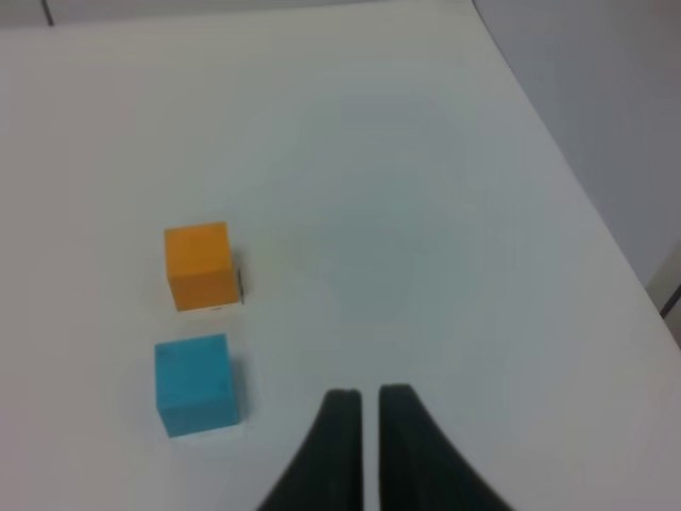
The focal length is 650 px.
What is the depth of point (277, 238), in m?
0.483
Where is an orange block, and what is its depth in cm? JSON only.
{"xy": [199, 270], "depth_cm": 41.1}
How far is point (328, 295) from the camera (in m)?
0.451
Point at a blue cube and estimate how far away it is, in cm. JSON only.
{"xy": [195, 388], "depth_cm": 36.0}
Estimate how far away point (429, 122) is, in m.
0.578
